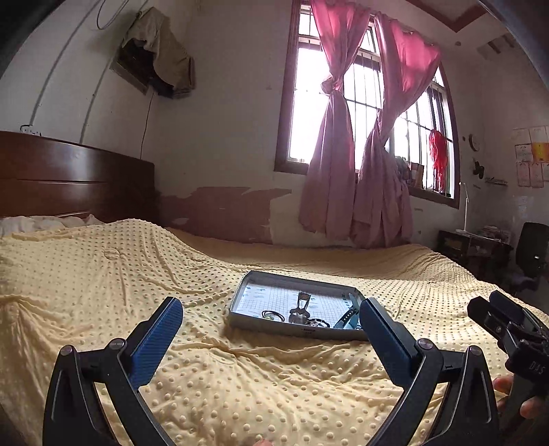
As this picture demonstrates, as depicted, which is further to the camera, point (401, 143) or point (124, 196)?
point (401, 143)

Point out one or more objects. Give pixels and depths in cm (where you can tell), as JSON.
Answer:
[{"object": "shallow grey tray", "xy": [292, 330], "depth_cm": 39.4}, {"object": "clip", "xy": [301, 305]}]

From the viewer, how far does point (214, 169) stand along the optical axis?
1.338 m

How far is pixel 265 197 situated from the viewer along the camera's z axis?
138.0cm

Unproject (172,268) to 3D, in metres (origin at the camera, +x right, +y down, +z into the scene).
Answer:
(-0.297, 0.087, 0.587)

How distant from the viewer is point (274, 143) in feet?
4.324

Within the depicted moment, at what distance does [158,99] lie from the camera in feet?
3.686

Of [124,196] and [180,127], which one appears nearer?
[124,196]

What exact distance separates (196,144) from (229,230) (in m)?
0.653

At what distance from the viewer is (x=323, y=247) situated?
1407 millimetres

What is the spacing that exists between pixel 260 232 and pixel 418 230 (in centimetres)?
127.1

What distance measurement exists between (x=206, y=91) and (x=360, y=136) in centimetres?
119.8

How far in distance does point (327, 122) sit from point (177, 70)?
1.141 m

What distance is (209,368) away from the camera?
27.4 cm

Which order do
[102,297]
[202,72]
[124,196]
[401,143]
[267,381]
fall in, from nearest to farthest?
[267,381] → [102,297] → [124,196] → [202,72] → [401,143]

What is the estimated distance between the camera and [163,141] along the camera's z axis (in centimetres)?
126.8

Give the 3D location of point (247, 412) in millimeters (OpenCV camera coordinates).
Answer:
(-30, 217, 199)

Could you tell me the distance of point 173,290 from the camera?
1.610 feet
